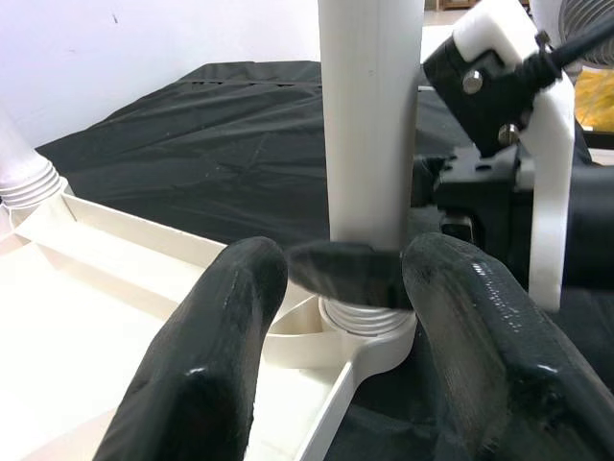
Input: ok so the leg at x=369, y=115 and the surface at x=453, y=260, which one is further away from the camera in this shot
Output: The leg at x=369, y=115.
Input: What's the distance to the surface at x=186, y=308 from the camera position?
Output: 6.7 cm.
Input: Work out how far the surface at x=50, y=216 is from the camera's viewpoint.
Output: 30.0 cm.
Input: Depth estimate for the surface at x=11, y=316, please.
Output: 25.7 cm.
